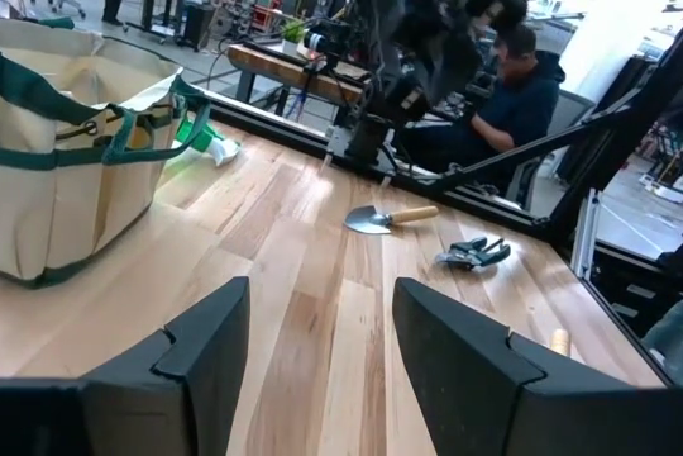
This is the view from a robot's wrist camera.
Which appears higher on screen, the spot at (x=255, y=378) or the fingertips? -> The fingertips are higher in the frame.
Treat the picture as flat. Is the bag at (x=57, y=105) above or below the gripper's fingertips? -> In the picture, the bag at (x=57, y=105) is above the gripper's fingertips.
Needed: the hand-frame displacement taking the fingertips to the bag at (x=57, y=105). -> Go 5.4 inches left, 1.7 inches up and 5.5 inches forward.
